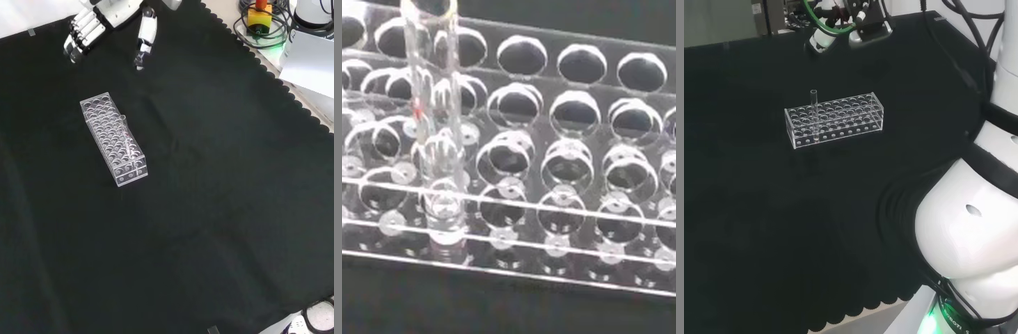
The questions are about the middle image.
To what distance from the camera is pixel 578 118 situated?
362 mm

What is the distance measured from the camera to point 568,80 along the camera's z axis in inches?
14.34

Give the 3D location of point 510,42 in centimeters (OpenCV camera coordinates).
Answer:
(0.1, -5.0, 35.3)

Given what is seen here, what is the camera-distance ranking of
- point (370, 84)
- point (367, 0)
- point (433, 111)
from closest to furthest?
point (433, 111) → point (370, 84) → point (367, 0)

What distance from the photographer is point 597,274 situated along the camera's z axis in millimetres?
375

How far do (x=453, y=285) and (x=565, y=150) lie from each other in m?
0.078

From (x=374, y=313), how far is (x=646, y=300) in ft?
0.374

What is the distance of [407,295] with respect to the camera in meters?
0.372

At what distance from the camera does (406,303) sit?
37.1 cm

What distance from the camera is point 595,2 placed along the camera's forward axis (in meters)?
0.451

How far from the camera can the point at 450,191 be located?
13.21 inches

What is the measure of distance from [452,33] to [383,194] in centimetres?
12.9

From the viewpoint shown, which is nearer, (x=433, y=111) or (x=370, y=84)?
(x=433, y=111)

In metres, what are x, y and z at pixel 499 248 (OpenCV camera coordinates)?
(-0.004, 0.035, 0.379)

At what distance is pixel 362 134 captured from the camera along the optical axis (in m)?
0.374

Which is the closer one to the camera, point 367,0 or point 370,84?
point 370,84

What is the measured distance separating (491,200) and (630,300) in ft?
0.264

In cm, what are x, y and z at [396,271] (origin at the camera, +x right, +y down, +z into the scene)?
(-4.8, 4.4, 37.8)

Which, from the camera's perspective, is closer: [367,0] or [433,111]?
[433,111]

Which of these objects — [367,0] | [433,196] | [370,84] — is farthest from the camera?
[367,0]

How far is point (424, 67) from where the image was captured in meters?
0.278

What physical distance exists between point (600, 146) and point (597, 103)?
1.8cm

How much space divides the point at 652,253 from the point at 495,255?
0.067 metres
